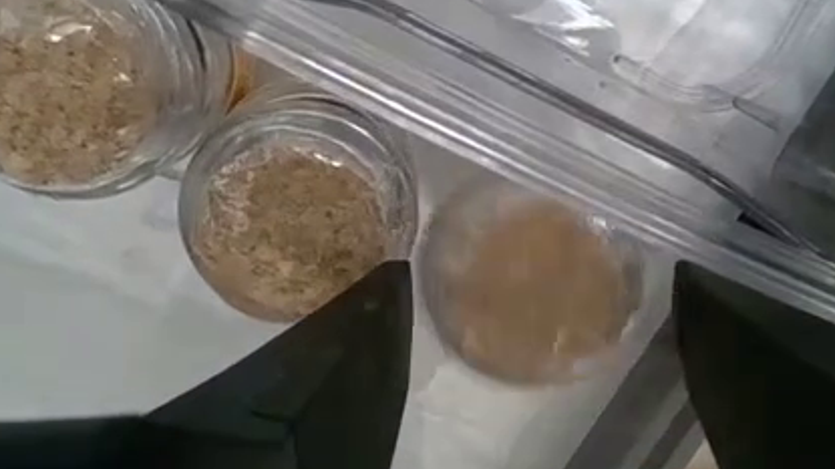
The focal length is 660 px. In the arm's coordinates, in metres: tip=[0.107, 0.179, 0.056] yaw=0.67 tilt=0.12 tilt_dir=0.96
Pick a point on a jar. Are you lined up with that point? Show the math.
Jar: at (77, 81)
Where the gripper would land: (494, 163)
Offset right in the picture ≈ -0.067 m
Offset up in the picture ≈ 0.036 m
Picture right, in the arm's axes = (cos(yaw), sin(yaw)) = (cos(0.67), sin(0.67)) = (0.784, 0.621)
Picture up, in the arm's axes = (-sin(yaw), cos(yaw)) = (-0.621, 0.784)
Move = offset right × picture right + offset up × picture up = -0.067 × (0.784, 0.621) + 0.036 × (-0.621, 0.784) = (-0.075, -0.013) m
New position = tip + move = (0.107, 0.179) + (-0.075, -0.013) = (0.032, 0.166) m
Distance to move = √((-0.075)² + (-0.013)²) = 0.076 m
Lined up (within 0.02 m)? 0.076 ≥ 0.02, so no
